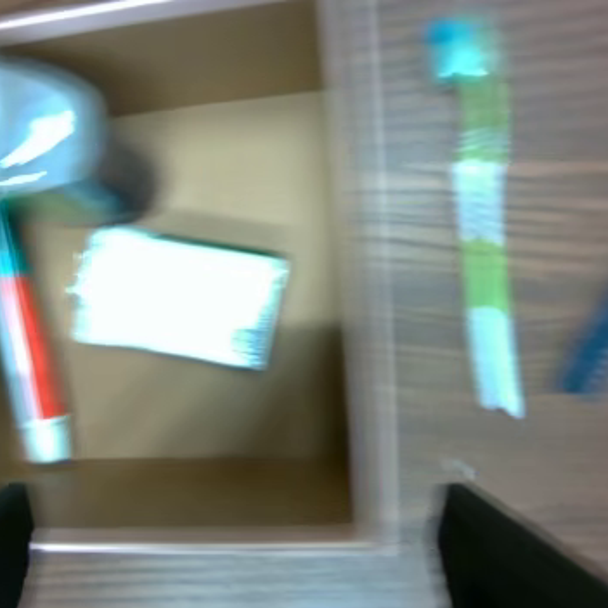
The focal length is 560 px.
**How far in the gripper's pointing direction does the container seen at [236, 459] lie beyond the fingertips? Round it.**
about 16 cm

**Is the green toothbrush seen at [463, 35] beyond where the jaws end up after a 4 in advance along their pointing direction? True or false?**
true

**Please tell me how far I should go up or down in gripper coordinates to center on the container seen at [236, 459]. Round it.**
down 12 cm

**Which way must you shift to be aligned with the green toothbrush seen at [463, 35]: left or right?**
right

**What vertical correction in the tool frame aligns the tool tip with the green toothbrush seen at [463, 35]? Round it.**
up 8 cm

